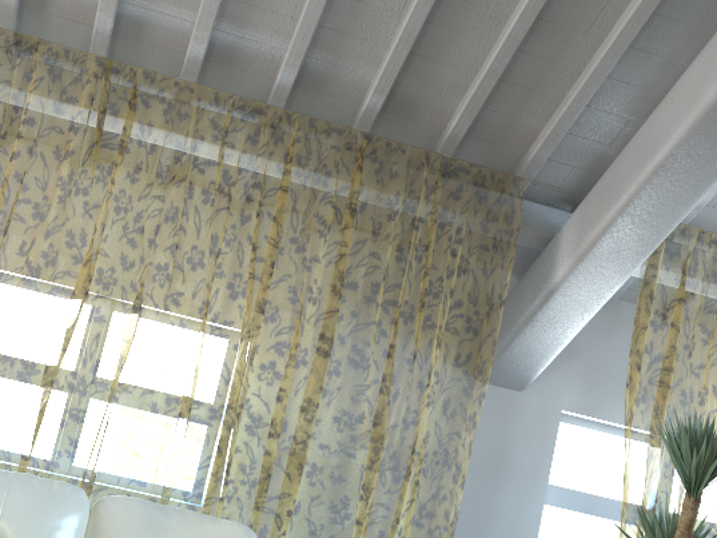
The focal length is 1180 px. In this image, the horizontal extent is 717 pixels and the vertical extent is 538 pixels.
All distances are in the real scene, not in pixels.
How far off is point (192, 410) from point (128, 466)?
0.77 meters

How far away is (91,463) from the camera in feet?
33.4

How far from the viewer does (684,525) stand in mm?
4597

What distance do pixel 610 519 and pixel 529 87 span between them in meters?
2.67

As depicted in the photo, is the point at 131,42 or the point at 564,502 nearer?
the point at 131,42

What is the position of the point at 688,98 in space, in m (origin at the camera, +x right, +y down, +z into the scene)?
(1.33, -0.69, 4.77)

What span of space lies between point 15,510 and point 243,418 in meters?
7.44

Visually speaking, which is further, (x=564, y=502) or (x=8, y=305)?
(x=8, y=305)

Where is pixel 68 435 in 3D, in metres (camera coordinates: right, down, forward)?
(-2.63, 1.52, 10.74)

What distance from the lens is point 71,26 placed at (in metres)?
5.38

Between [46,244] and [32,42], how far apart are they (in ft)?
6.55

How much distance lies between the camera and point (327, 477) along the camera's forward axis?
36.0 feet

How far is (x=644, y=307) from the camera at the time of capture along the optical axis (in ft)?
54.8

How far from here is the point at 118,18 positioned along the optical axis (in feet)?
17.4

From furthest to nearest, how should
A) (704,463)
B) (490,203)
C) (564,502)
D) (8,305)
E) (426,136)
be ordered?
1. (490,203)
2. (8,305)
3. (564,502)
4. (426,136)
5. (704,463)

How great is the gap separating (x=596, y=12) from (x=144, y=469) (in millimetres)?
7024

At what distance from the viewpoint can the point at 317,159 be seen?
11.3m

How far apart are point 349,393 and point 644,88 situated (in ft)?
20.7

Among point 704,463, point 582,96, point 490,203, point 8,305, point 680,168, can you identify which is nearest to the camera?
point 704,463

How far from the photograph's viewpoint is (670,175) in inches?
196

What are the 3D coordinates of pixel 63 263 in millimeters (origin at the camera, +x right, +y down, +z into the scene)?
(-2783, -51, 11126)

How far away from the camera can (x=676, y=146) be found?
15.8ft
